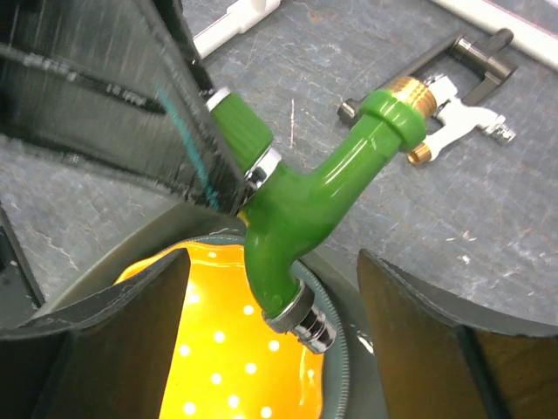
[request] If two balls were rolled at equal speed straight from the camera, one to the green silver-capped faucet at pixel column 293, row 209 and one to the PVC pipe at pixel column 245, row 13, which object would be hit first, the PVC pipe at pixel column 245, row 13 or the green silver-capped faucet at pixel column 293, row 209?
[reply] the green silver-capped faucet
[request] Treated as a south-up map, would the PVC pipe at pixel column 245, row 13 lie to the north of the green silver-capped faucet at pixel column 293, row 209?
[reply] no
